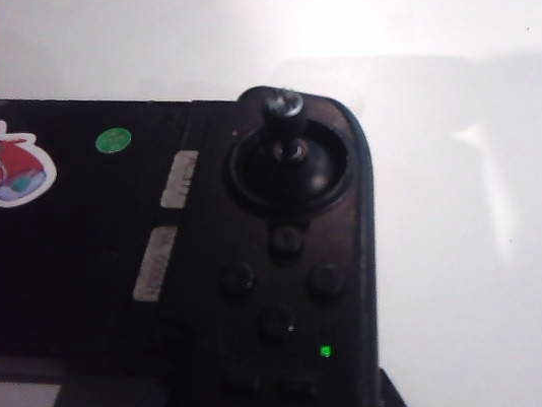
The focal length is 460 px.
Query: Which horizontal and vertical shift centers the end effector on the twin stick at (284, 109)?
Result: 0.001 meters right, 0.047 meters up
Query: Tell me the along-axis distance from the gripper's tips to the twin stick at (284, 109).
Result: 0.028 meters
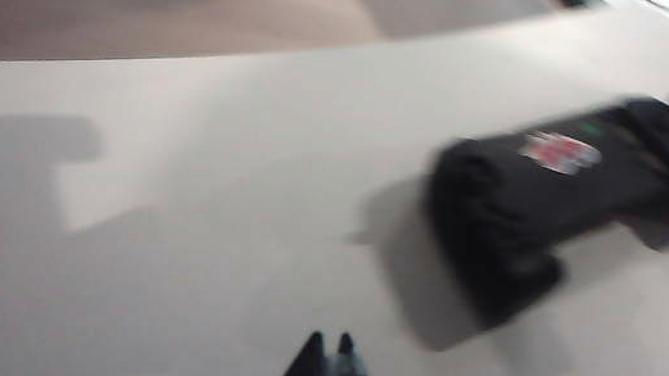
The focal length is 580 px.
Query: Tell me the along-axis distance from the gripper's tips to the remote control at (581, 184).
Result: 0.254 meters
